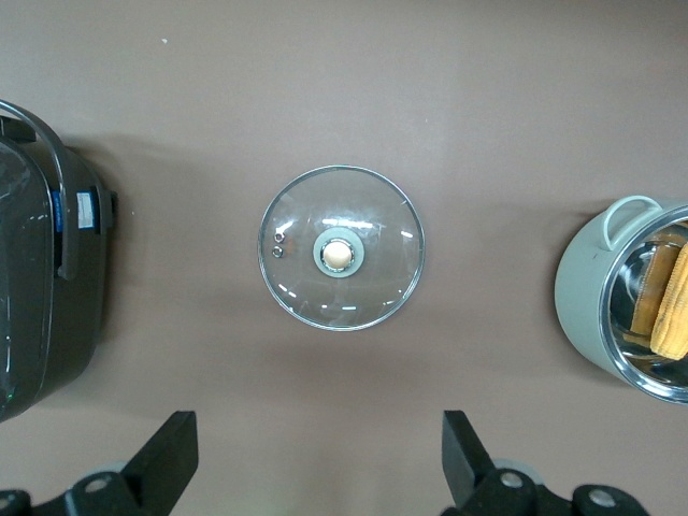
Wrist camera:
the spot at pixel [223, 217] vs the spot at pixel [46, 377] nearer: spot at pixel [46, 377]
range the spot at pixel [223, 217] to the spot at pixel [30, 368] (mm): 292
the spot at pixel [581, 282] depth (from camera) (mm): 517
